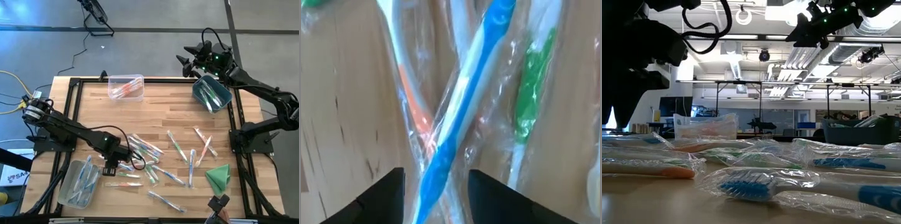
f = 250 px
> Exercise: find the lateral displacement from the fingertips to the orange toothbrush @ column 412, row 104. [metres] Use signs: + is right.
-0.011
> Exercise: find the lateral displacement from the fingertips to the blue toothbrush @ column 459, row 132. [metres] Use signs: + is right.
0.012
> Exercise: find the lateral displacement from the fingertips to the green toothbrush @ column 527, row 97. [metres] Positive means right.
0.052
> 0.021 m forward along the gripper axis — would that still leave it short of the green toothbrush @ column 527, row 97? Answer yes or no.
Yes.
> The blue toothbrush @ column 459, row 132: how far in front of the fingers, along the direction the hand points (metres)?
0.023
